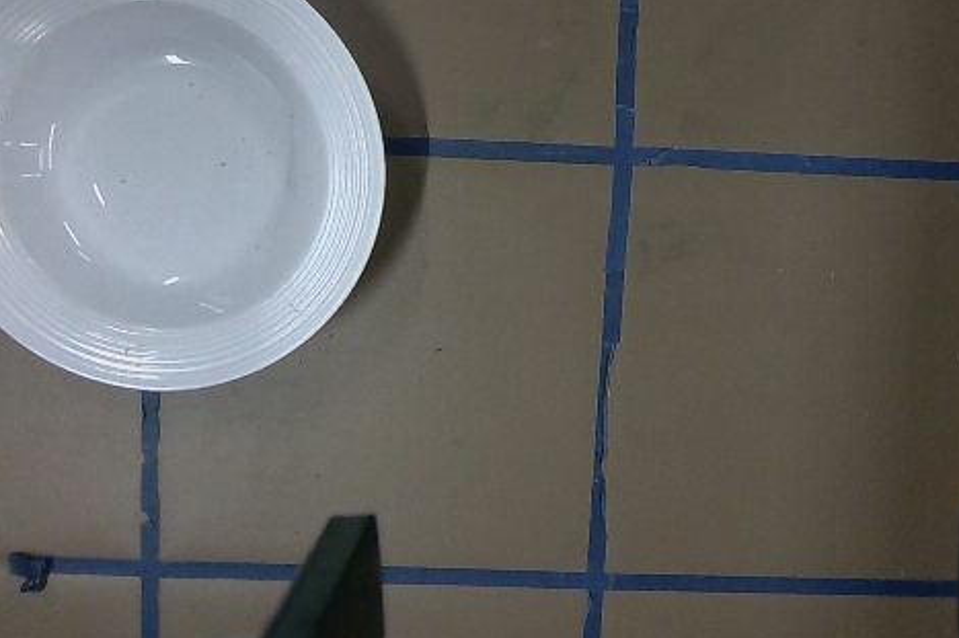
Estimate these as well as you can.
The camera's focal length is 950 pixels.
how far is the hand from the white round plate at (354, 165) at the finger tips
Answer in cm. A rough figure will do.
35
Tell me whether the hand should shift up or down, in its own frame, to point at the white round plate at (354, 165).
up
